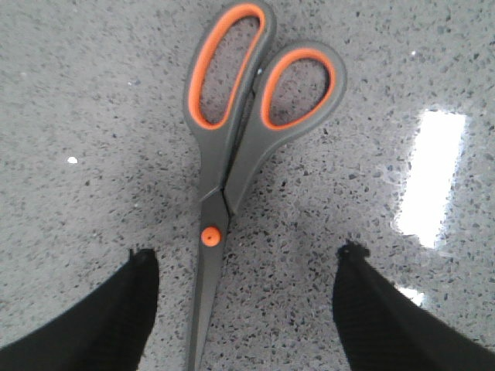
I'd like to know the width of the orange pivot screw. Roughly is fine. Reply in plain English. The real-world width of the orange pivot screw is close to 10 millimetres.
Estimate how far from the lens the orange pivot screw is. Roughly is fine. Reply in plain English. Looking through the camera, the orange pivot screw is about 196 millimetres away.
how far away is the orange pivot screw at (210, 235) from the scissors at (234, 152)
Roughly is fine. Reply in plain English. Between the scissors at (234, 152) and the orange pivot screw at (210, 235), the distance is 44 millimetres.
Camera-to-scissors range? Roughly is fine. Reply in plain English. The camera's distance to the scissors comes out to 197 millimetres.
